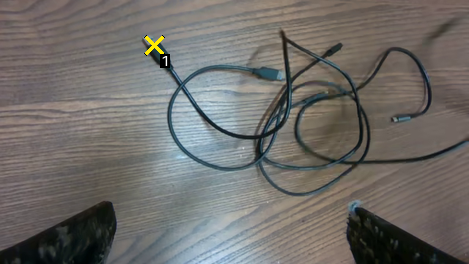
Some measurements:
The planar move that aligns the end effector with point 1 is 9 cm to the left and 4 cm up.
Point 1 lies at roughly 28 cm from the camera.
